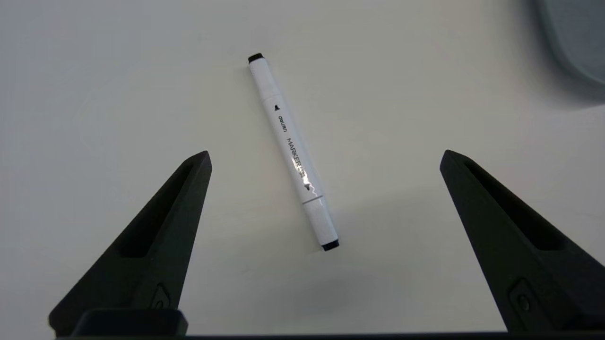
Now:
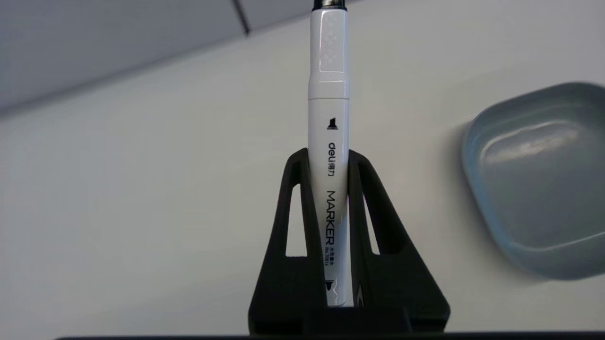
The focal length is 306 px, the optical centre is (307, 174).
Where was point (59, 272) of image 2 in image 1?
[91, 79]
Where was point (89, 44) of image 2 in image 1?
out of view
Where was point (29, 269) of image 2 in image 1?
[58, 75]
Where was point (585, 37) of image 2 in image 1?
out of view
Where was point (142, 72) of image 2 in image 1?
out of view
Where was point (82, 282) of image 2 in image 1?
[116, 90]
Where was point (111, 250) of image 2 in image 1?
[146, 59]
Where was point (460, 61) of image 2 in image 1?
out of view
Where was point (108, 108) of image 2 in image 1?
out of view
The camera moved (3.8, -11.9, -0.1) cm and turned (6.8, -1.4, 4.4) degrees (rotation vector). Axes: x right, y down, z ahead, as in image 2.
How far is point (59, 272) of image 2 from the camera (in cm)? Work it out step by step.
In image 1: (91, 79)
Lens distortion: small
Without the rotation = (91, 79) rotated by (-6.8, 1.4, -4.4) degrees = (102, 134)
Disparity in y = 134 - 272 = -138 px
Pixels from centre = 134 - 174 = -40 px
Depth = (focal length * move down - pixels from centre * move ahead) / disparity = (306 * (-11.9) - (-40) * (-0.1)) / (-138) = (-3641.4 - 4) / (-138) = -3645.4 / (-138) = 26.4 cm
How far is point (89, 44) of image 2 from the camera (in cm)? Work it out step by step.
In image 1: out of view, so can't triangulate
Estimated depth: about 25.4 cm
